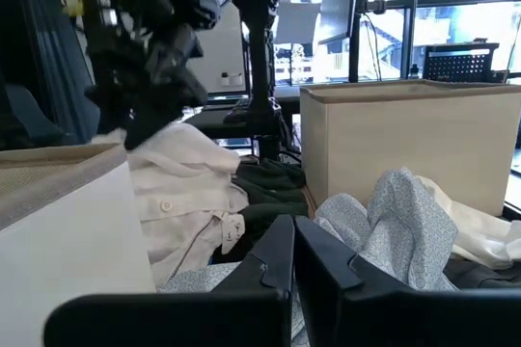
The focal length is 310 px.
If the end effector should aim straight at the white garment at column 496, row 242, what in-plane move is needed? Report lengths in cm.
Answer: right 28.2 centimetres, then down 16.3 centimetres
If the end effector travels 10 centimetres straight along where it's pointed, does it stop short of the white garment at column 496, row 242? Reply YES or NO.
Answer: YES
